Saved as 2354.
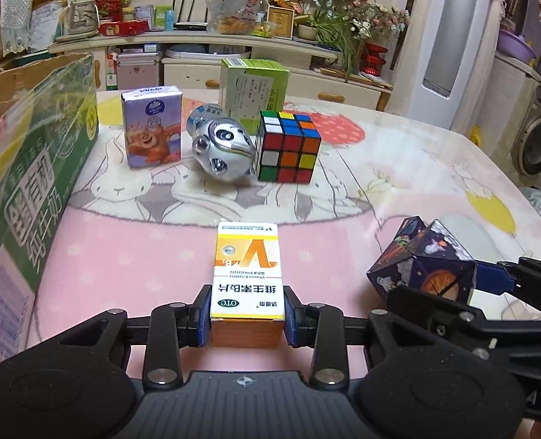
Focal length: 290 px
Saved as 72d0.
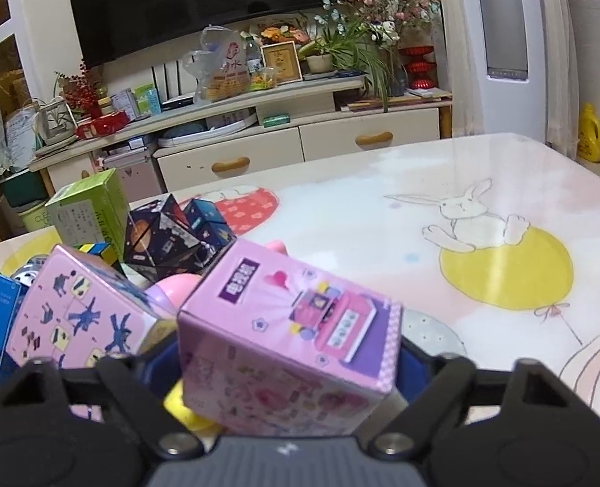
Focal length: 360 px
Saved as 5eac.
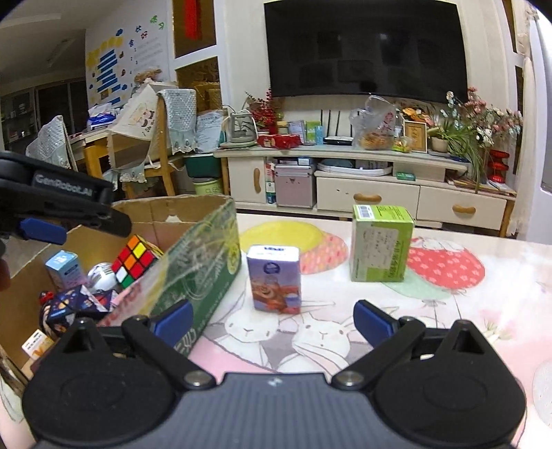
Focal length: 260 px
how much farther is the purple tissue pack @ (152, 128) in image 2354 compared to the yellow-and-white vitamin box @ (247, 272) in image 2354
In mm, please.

85 millimeters more distance.

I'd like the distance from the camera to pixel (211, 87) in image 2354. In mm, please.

Maybe 1158 millimeters.

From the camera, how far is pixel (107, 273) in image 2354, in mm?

The camera is 154 millimeters from pixel (107, 273) in image 2354.

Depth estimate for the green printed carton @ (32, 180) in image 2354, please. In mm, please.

128 millimeters.

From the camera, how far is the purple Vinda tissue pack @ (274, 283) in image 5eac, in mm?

Approximately 234 millimeters.

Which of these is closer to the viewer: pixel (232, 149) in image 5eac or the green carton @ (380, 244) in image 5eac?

I'd say the green carton @ (380, 244) in image 5eac.

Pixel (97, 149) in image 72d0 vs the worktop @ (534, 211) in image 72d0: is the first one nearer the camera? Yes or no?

No.

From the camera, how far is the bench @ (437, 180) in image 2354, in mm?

338 millimeters, roughly.

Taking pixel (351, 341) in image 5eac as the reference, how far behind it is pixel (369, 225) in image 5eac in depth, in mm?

by 39 millimeters

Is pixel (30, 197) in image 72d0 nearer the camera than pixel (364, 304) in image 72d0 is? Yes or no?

No.

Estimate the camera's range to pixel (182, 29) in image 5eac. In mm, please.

That's 1232 millimeters.

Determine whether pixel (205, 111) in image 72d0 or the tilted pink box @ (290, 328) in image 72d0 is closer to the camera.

The tilted pink box @ (290, 328) in image 72d0, it seems.

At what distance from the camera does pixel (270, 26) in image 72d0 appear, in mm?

I'd say 1236 millimeters.

